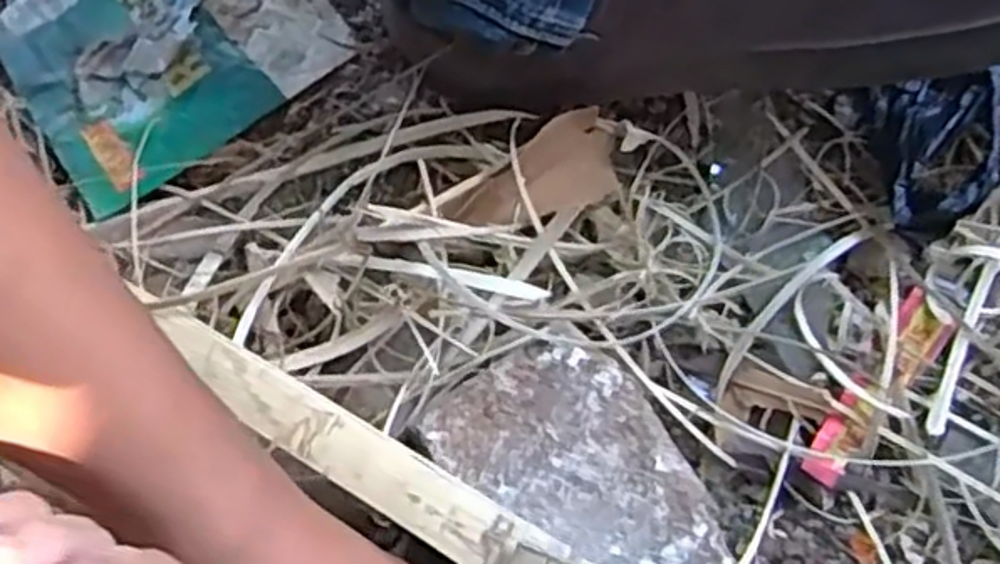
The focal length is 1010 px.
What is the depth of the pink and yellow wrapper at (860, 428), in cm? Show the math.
Opposite edges: (932, 311), (818, 482)
Physical size: about 8.2 cm
Apparent size = sqrt((932 - 818)^2 + (482 - 311)^2) = 206 px
Distance = focal length * physical size / apparent size = 1010 * 8.2 / 206 = 40.2 cm
